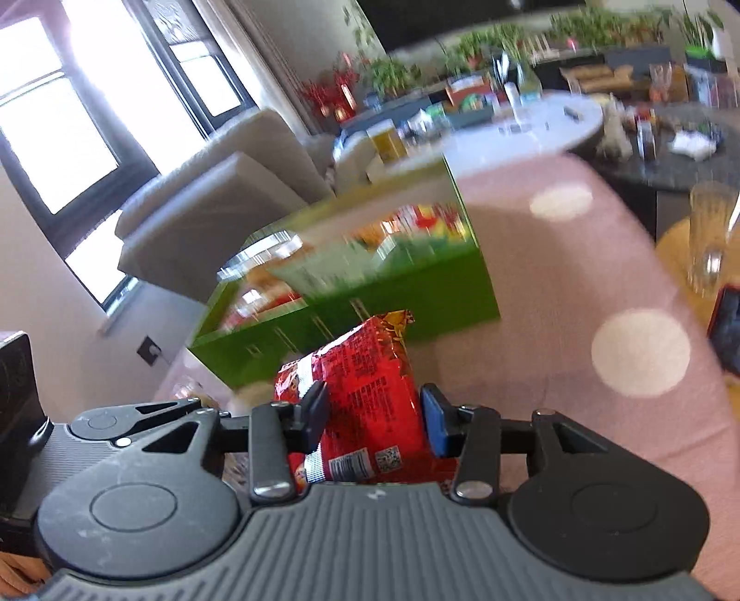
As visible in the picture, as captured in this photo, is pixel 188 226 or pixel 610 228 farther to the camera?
pixel 188 226

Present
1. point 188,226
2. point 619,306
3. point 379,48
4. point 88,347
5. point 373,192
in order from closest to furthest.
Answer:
1. point 619,306
2. point 373,192
3. point 188,226
4. point 88,347
5. point 379,48

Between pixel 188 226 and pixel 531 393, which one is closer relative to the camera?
pixel 531 393

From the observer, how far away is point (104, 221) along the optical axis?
1.05 meters

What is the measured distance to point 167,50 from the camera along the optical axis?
132.6cm

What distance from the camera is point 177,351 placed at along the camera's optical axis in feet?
3.97

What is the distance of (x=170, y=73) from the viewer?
140.4cm

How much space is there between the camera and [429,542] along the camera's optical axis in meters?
0.04

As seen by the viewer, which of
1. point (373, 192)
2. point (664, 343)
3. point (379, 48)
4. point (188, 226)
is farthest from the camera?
point (379, 48)

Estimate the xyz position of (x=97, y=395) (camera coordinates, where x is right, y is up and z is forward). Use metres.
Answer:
(-0.919, -0.294, 0.843)

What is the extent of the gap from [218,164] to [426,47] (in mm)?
2104

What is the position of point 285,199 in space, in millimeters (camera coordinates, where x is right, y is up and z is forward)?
(-186, 226, 681)

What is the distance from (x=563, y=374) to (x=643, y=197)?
0.66 meters

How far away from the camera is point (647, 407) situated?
0.466 ft

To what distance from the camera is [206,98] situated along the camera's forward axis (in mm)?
1719

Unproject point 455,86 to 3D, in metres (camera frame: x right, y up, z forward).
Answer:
(0.308, 0.831, 1.079)

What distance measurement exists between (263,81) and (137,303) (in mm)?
1750

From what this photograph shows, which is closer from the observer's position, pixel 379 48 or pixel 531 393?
pixel 531 393

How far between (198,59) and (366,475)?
2.56 meters

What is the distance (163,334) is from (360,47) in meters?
2.25

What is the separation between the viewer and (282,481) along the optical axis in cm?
5.8

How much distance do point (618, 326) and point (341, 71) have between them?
2.52 metres

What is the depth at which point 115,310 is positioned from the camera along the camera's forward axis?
96.5cm
